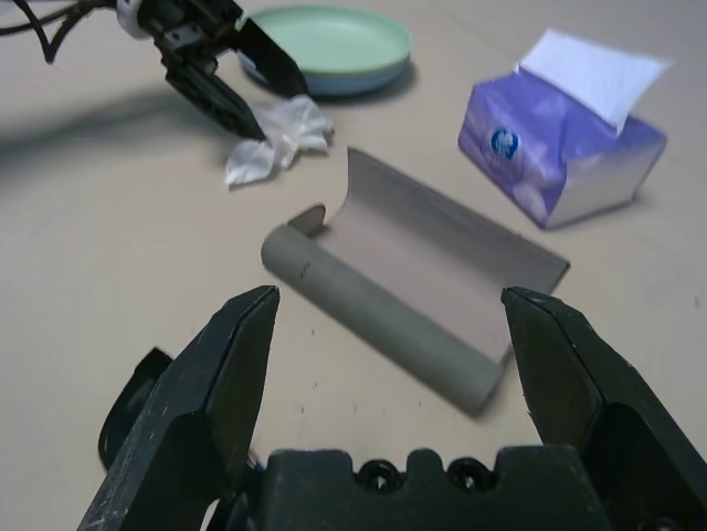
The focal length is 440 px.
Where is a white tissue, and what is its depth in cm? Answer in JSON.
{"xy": [295, 126], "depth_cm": 34.9}
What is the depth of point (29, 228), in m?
0.274
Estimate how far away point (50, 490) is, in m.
0.179
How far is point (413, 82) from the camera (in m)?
0.471
